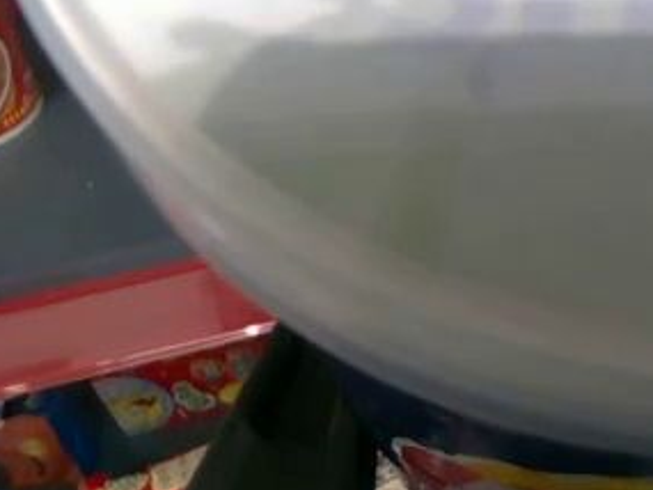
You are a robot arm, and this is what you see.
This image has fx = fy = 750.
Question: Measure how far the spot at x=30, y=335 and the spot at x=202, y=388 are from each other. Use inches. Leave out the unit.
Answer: 14.5

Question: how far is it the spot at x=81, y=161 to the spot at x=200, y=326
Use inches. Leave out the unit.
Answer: 4.0

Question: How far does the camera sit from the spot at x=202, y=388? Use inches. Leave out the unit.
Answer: 26.6

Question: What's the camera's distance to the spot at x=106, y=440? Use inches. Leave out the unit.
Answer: 26.7

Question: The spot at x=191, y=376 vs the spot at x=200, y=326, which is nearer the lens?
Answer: spot at x=200, y=326

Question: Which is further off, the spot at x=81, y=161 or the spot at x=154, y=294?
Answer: spot at x=81, y=161

